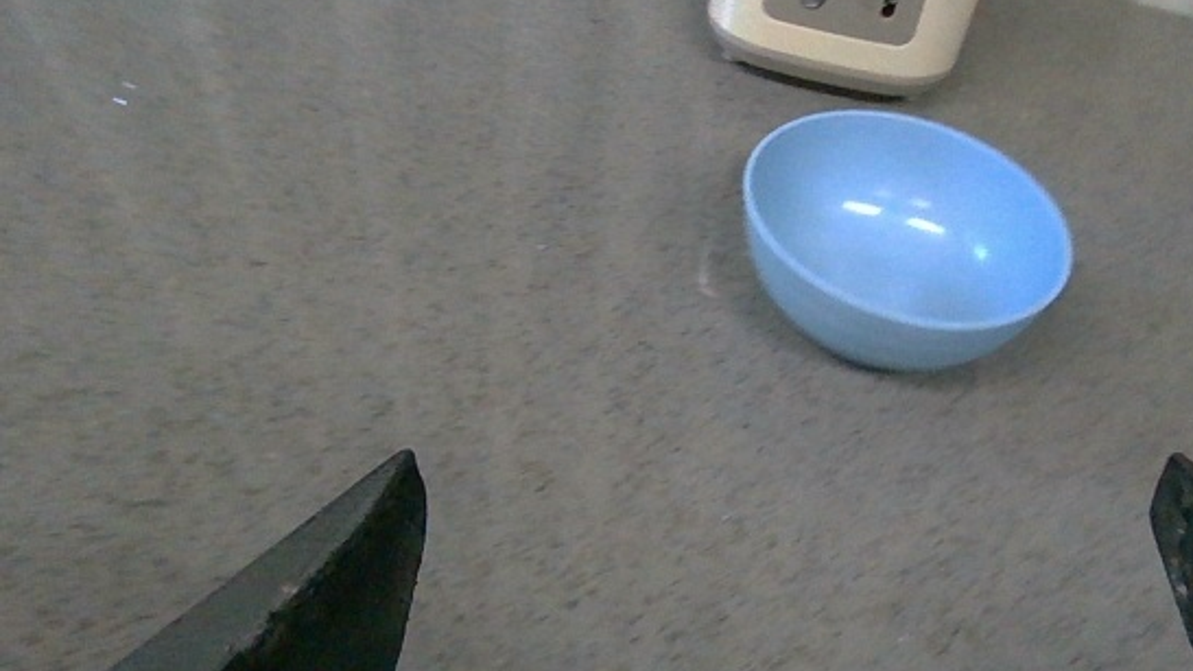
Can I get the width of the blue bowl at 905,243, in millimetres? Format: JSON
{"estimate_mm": 131}
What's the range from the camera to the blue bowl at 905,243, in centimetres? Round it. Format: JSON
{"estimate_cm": 41}
